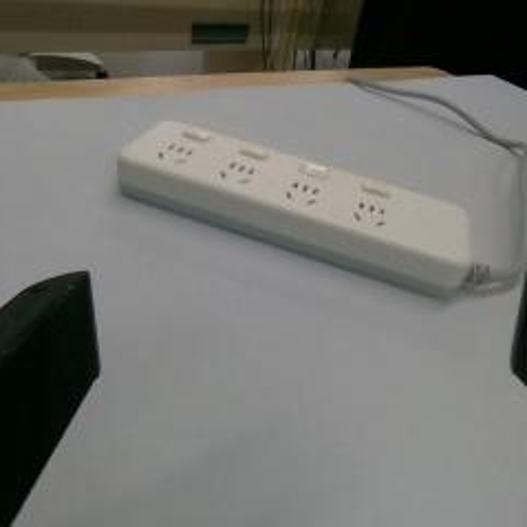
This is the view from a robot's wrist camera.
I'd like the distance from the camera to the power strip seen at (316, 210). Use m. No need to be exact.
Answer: 0.28 meters
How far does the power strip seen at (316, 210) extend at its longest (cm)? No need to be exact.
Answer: 21 centimeters
